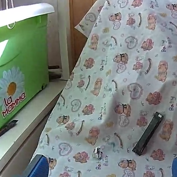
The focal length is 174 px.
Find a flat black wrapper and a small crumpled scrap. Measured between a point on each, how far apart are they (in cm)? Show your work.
Flat black wrapper: pixel (148, 133), depth ≈ 36.9 cm
Small crumpled scrap: pixel (98, 152), depth ≈ 36.8 cm
Offset in the image plane ≈ 11.7 cm
Depth offset = 36.9 − 36.8 = 0.1 cm
Distance = √(offset in the image plane² + depth offset²) = √(11.7² + 0.1²) = 11.7 cm
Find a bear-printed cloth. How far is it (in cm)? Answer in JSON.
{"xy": [167, 68], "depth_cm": 34.8}
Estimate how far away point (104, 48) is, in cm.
44.4
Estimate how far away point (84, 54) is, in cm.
46.1
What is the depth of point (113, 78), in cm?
40.3
